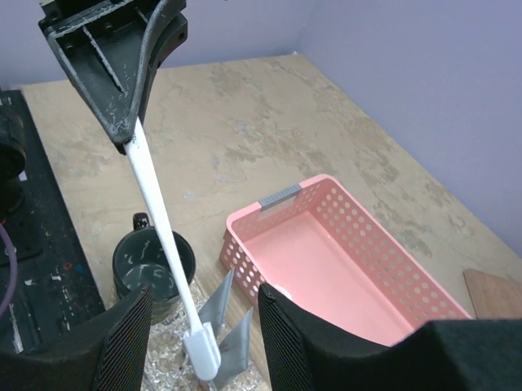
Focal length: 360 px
> Along the line the hand is pointing, how far ahead of the fingertips does the dark mug lie, in cm? No need to be exact. Leave out the unit.
20
> What lateral offset separates the dark mug from the gripper's fingertips, in cm? No need to be exact. Leave out the unit. Positive means left.
9
